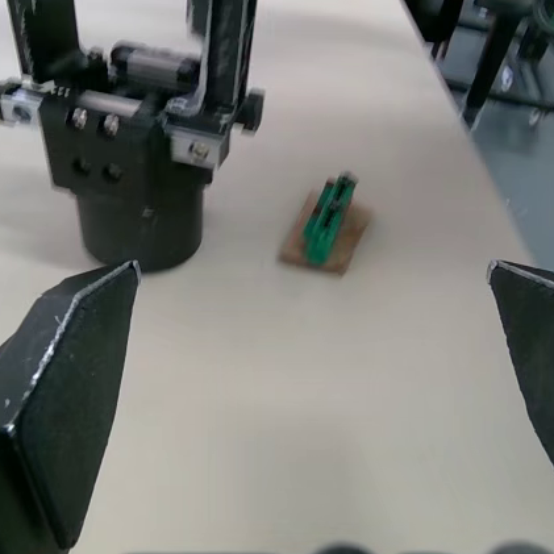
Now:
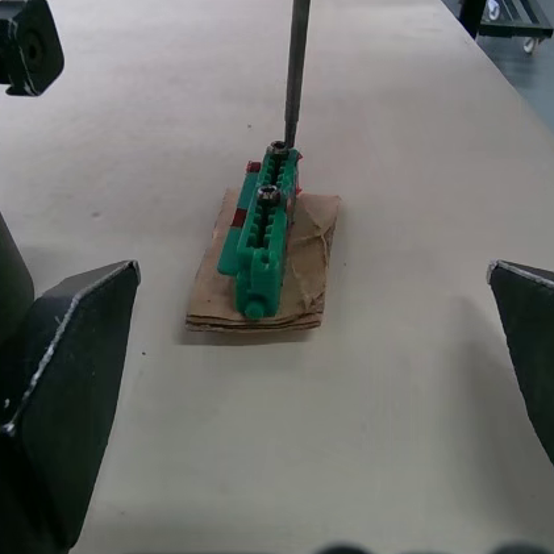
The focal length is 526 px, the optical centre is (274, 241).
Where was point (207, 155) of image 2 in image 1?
[287, 176]
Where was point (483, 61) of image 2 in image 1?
[466, 140]
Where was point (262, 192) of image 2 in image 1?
[329, 199]
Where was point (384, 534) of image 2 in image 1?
[373, 357]
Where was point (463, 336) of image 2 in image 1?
[423, 288]
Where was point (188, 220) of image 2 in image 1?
[278, 211]
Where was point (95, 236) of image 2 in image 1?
[226, 211]
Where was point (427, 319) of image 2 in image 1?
[405, 278]
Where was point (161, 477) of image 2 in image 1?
[272, 322]
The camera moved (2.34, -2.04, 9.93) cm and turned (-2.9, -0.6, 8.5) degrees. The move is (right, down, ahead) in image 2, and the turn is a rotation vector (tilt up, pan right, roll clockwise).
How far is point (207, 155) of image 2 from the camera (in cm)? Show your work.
In image 1: (287, 176)
Lens distortion: small
Corrected for the turn = (287, 176) rotated by (2.9, 0.6, -8.5) degrees = (281, 147)
Disparity in x = 281 - 207 = 74 px
Pixels from centre = 281 - 274 = 7 px
Depth = (focal length * move right - pixels from centre * move ahead) / disparity = (526 * 2.34 - 7 * 9.93) / 74 = (1230.84 - 69.51) / 74 = 1161.33 / 74 = 15.7 cm
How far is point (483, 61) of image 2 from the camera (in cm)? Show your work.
In image 1: (466, 140)
Lens distortion: small
Corrected for the turn = (466, 140) rotated by (2.9, 0.6, -8.5) degrees = (455, 83)
Disparity in x = 455 - 483 = -28 px
Pixels from centre = 455 - 274 = 181 px
Depth = (focal length * move right - pixels from centre * move ahead) / disparity = (526 * 2.34 - 181 * 9.93) / (-28) = (1230.84 - 1797.33) / (-28) = -566.49 / (-28) = 20.2 cm
